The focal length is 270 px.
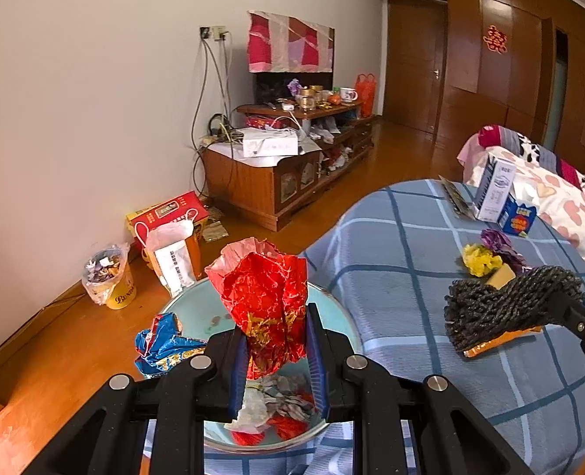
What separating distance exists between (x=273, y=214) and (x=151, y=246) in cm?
61.6

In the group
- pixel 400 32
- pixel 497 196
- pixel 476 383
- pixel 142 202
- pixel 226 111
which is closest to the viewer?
pixel 476 383

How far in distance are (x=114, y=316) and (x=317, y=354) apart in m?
1.150

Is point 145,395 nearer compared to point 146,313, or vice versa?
point 145,395

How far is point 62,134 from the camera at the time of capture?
0.711m

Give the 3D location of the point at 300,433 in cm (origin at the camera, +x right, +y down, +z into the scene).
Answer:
(1.6, 28.2, 31.5)

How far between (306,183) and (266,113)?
45.7cm

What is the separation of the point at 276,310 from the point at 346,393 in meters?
0.043

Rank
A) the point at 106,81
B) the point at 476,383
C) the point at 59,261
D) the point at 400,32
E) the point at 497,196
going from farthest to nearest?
the point at 400,32 → the point at 59,261 → the point at 106,81 → the point at 497,196 → the point at 476,383

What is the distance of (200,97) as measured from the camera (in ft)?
3.991

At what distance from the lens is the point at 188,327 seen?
0.311m

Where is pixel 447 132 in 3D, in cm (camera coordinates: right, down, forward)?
(198.7, -134.1, 285.2)

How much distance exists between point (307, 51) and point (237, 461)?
1.961 meters

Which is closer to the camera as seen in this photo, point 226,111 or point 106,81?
point 106,81

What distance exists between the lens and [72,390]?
24.31 inches

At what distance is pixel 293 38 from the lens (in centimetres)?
131.5

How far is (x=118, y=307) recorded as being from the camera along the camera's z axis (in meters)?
0.928

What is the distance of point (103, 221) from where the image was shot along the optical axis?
101.1 cm

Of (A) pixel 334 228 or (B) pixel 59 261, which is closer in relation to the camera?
(A) pixel 334 228

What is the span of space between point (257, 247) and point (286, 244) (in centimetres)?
121.6

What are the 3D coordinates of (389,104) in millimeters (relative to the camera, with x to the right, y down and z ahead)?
(1486, -2020, 3563)

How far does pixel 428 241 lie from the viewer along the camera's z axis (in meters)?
0.375

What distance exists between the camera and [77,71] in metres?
0.644
